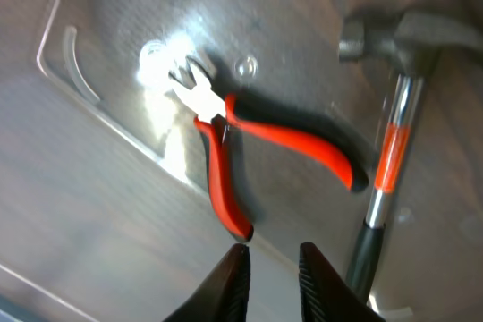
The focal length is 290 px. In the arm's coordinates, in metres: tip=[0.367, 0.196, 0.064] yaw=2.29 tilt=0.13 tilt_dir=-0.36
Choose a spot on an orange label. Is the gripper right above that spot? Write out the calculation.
Orange label: at (395, 139)
Spot straight below the gripper: (285, 158)
Error right in the image ≈ 0.053 m
Error up in the image ≈ 0.018 m
Image right, in the arm's axes = (cos(yaw), sin(yaw)) = (cos(2.29), sin(2.29)) = (-0.659, 0.752)
Image up, in the arm's axes = (-sin(yaw), cos(yaw)) = (-0.752, -0.659)
Move = error right * image right + error up * image up = 0.053 * (-0.659, 0.752) + 0.018 * (-0.752, -0.659) = (-0.048, 0.028) m
Target = tip + move = (0.367, 0.196) + (-0.048, 0.028) = (0.319, 0.224) m
Length of the move = sqrt((-0.048)^2 + 0.028^2) = 0.056 m
Lined up (within 0.02 m)? 0.056 >= 0.02, so no
